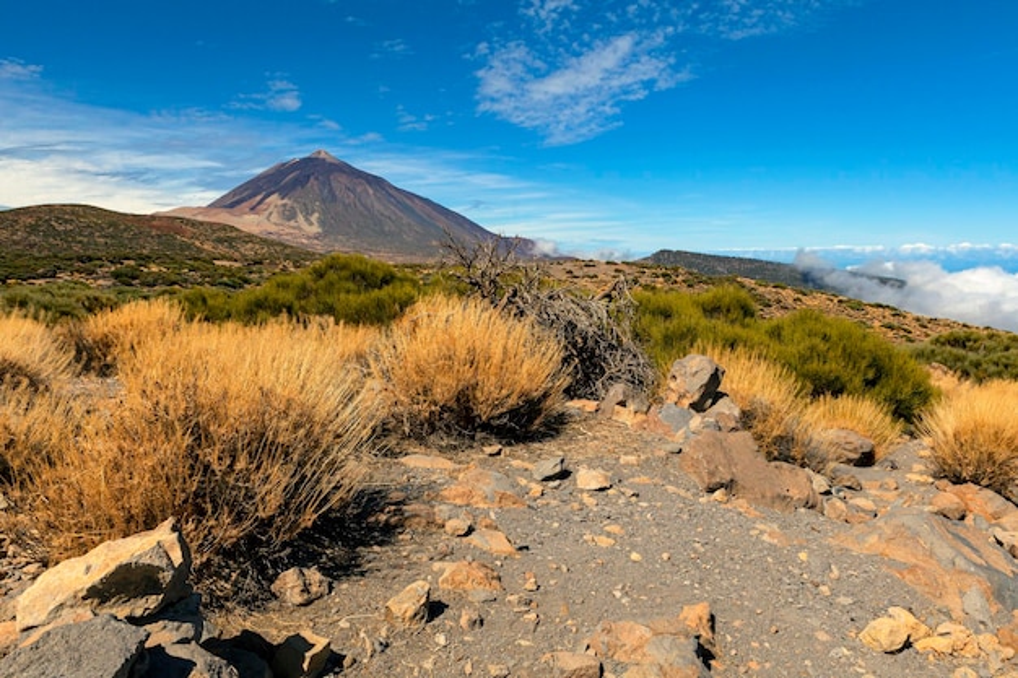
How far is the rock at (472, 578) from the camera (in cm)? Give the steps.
Edge pixels: (436, 578), (500, 578)
Physical span ≈ 32.1 cm
Apparent span = 500 − 436 = 64 px
Focal length ≈ 620 px
Distance from the camera = focal length × physical span ÷ apparent span = 620 × 32.1 ÷ 64 = 311.0 cm
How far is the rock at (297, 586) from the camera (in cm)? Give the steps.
Edge pixels: (271, 586), (330, 586)
Physical span ≈ 27.1 cm
Apparent span = 330 − 271 = 59 px
Distance from the camera = focal length × physical span ÷ apparent span = 620 × 27.1 ÷ 59 = 284.8 cm
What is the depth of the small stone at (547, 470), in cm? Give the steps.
Edge pixels: (531, 472), (566, 465)
Physical span ≈ 27.0 cm
Apparent span = √((566 − 531)² + (472 − 465)²) = 36 px
Distance from the camera = focal length × physical span ÷ apparent span = 620 × 27.0 ÷ 36 = 465.0 cm
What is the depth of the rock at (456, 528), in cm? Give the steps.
Edge pixels: (443, 526), (473, 528)
Physical span ≈ 17.3 cm
Apparent span = √((473 − 443)² + (528 − 526)²) = 30 px
Distance from the camera = focal length × physical span ÷ apparent span = 620 × 17.3 ÷ 30 = 357.5 cm
